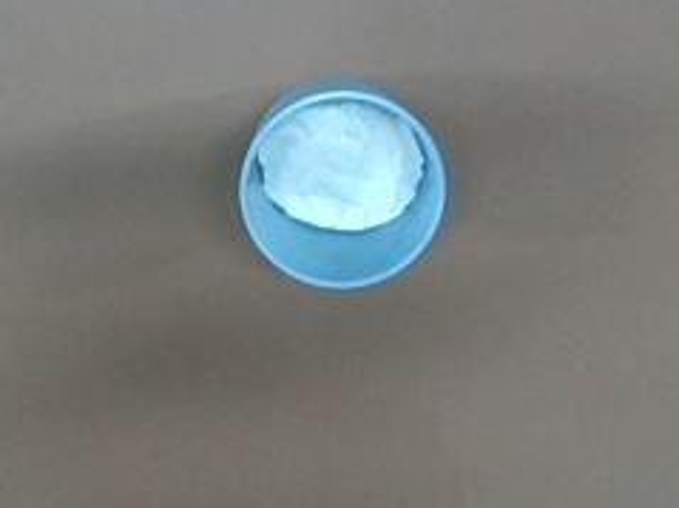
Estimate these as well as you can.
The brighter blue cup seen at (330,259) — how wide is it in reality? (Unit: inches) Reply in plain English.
The brighter blue cup seen at (330,259) is roughly 4 inches across.
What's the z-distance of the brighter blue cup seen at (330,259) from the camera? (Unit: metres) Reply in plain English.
The brighter blue cup seen at (330,259) lies at roughly 0.48 metres from the camera.
